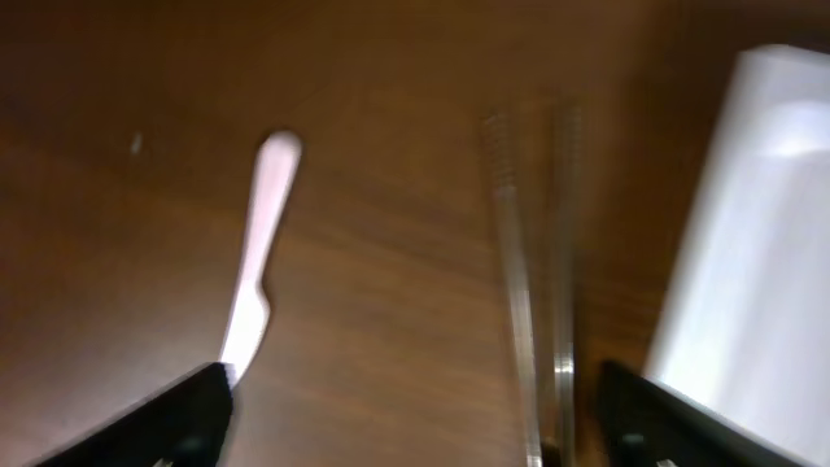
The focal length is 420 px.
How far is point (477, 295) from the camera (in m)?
0.254
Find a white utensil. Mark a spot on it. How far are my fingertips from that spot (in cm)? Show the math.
Where the fingertips would meet: pixel (412, 383), depth: about 9.5 cm
White utensil: pixel (278, 157), depth: about 25.3 cm
Ahead = object depth - fingertip depth = 25.3 - 9.5 = 15.8 cm
Right of the fingertips: about -8.2 cm
Down from the fingertips: about -8.0 cm
Total distance = sqrt(ahead^2 + right^2 + down^2) = sqrt(15.8^2 + (-8.2)^2 + (-8.0)^2) = 19.5 cm
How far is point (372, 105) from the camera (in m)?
0.248
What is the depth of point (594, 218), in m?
0.244
